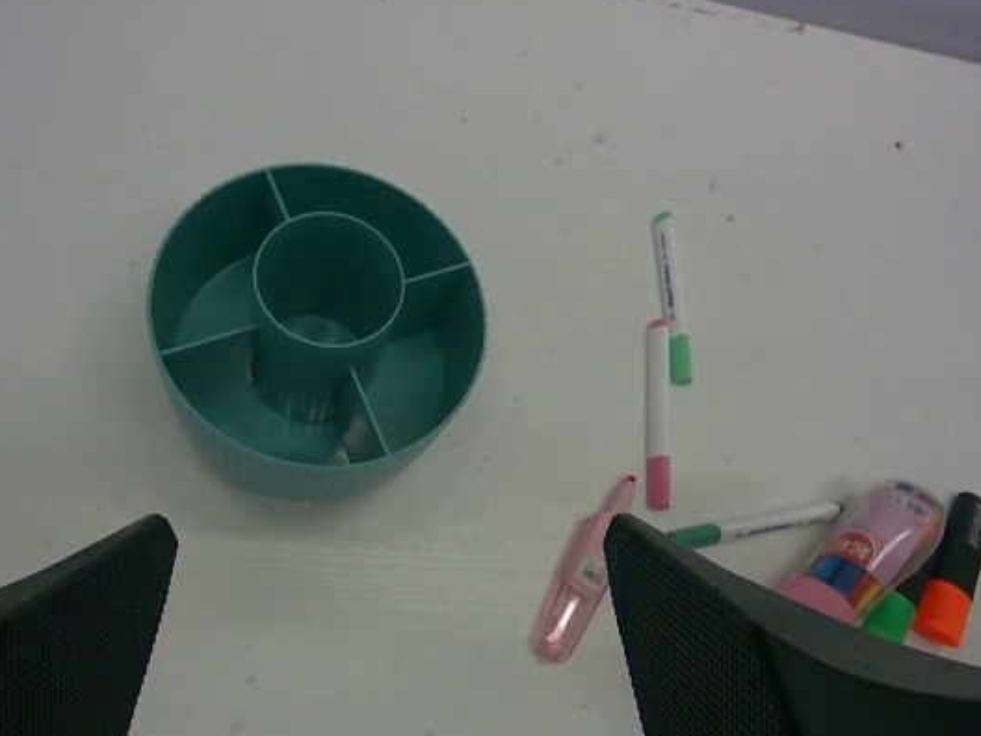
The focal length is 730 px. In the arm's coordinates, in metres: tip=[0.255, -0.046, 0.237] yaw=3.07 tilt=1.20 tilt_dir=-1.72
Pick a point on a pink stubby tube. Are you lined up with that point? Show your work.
Pink stubby tube: at (576, 593)
Spot straight below the gripper: (305, 648)
Gap right in the picture ≈ 0.142 m
Gap up in the picture ≈ 0.030 m
Picture right, in the arm's axes = (cos(yaw), sin(yaw)) = (cos(3.07), sin(3.07)) = (-0.997, 0.072)
Picture up, in the arm's axes = (-sin(yaw), cos(yaw)) = (-0.072, -0.997)
Move = gap right × picture right + gap up × picture up = 0.142 × (-0.997, 0.072) + 0.030 × (-0.072, -0.997) = (-0.144, -0.020) m
Goal = tip + move = (0.255, -0.046) + (-0.144, -0.020) = (0.111, -0.066) m
Distance to move = √((-0.144)² + (-0.020)²) = 0.145 m
Lined up (within 0.02 m)? 0.145 ≥ 0.02, so no
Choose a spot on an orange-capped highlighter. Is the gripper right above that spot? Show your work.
Orange-capped highlighter: at (942, 614)
Spot straight below the gripper: (305, 648)
Gap right in the picture ≈ 0.377 m
Gap up in the picture ≈ 0.023 m
Picture right, in the arm's axes = (cos(yaw), sin(yaw)) = (cos(3.07), sin(3.07)) = (-0.997, 0.072)
Picture up, in the arm's axes = (-sin(yaw), cos(yaw)) = (-0.072, -0.997)
Move = gap right × picture right + gap up × picture up = 0.377 × (-0.997, 0.072) + 0.023 × (-0.072, -0.997) = (-0.378, 0.004) m
Goal = tip + move = (0.255, -0.046) + (-0.378, 0.004) = (-0.123, -0.042) m
Distance to move = √((-0.378)² + 0.004²) = 0.378 m
Lined up (within 0.02 m)? 0.378 ≥ 0.02, so no
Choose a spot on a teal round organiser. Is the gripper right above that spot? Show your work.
Teal round organiser: at (320, 316)
Spot straight below the gripper: (305, 648)
Gap right in the picture ≈ -0.004 m
Gap up in the picture ≈ 0.159 m
Picture right, in the arm's axes = (cos(yaw), sin(yaw)) = (cos(3.07), sin(3.07)) = (-0.997, 0.072)
Picture up, in the arm's axes = (-sin(yaw), cos(yaw)) = (-0.072, -0.997)
Move = gap right × picture right + gap up × picture up = -0.004 × (-0.997, 0.072) + 0.159 × (-0.072, -0.997) = (-0.007, -0.159) m
Goal = tip + move = (0.255, -0.046) + (-0.007, -0.159) = (0.248, -0.205) m
Distance to move = √((-0.007)² + (-0.159)²) = 0.159 m
Lined up (within 0.02 m)? 0.159 ≥ 0.02, so no
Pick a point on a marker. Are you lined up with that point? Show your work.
Marker: at (662, 227)
Spot straight below the gripper: (305, 648)
Gap right in the picture ≈ 0.223 m
Gap up in the picture ≈ 0.275 m
Picture right, in the arm's axes = (cos(yaw), sin(yaw)) = (cos(3.07), sin(3.07)) = (-0.997, 0.072)
Picture up, in the arm's axes = (-sin(yaw), cos(yaw)) = (-0.072, -0.997)
Move = gap right × picture right + gap up × picture up = 0.223 × (-0.997, 0.072) + 0.275 × (-0.072, -0.997) = (-0.242, -0.258) m
Goal = tip + move = (0.255, -0.046) + (-0.242, -0.258) = (0.013, -0.304) m
Distance to move = √((-0.242)² + (-0.258)²) = 0.354 m
Lined up (within 0.02 m)? 0.354 ≥ 0.02, so no
